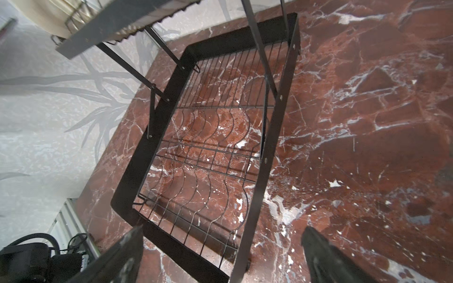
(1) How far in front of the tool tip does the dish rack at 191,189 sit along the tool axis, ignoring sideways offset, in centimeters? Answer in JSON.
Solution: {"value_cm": 19.3}
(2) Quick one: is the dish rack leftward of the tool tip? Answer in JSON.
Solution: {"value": true}
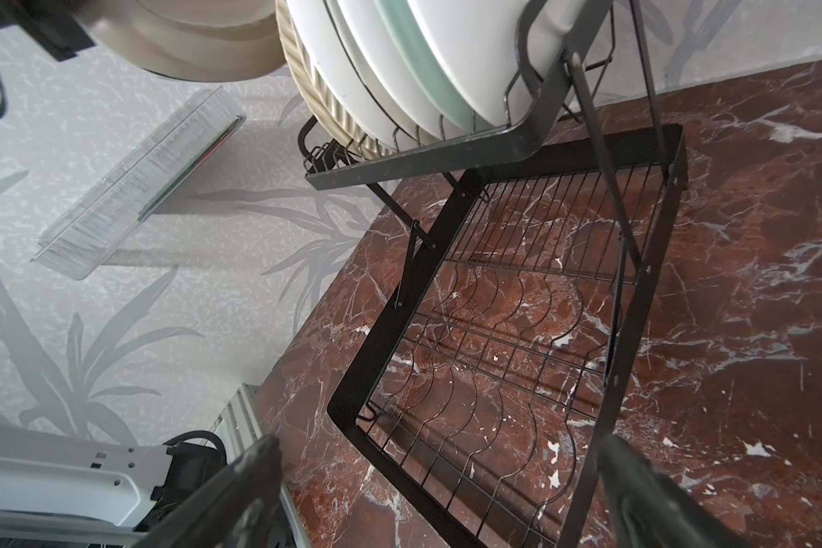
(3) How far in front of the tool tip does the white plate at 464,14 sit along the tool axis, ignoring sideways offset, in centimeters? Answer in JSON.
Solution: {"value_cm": 10.2}
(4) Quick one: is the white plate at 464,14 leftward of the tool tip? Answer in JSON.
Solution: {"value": false}
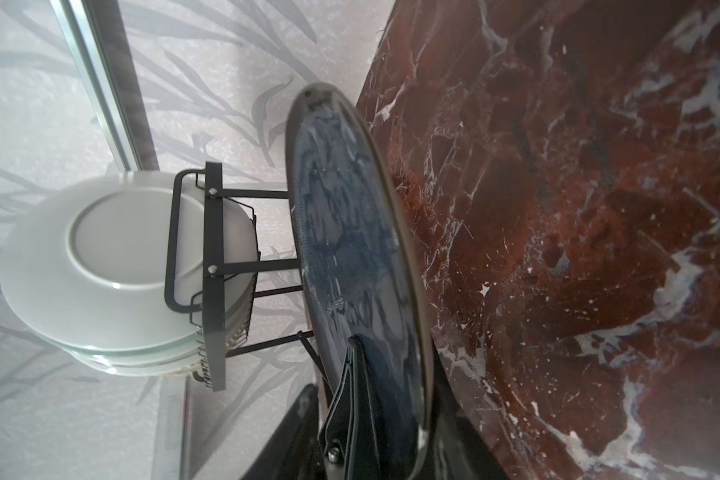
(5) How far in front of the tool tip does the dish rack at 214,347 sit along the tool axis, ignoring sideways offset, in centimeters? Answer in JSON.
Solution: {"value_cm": 13.1}
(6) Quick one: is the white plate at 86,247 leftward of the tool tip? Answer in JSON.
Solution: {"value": true}
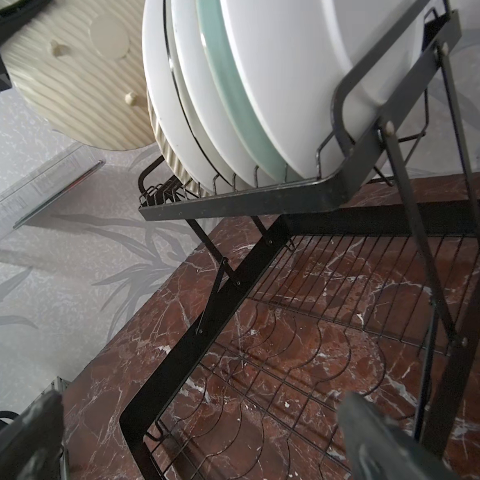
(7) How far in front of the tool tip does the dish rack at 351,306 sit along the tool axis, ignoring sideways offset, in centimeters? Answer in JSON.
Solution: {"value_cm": 23.4}
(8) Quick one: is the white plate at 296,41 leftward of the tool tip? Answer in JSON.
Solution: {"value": false}
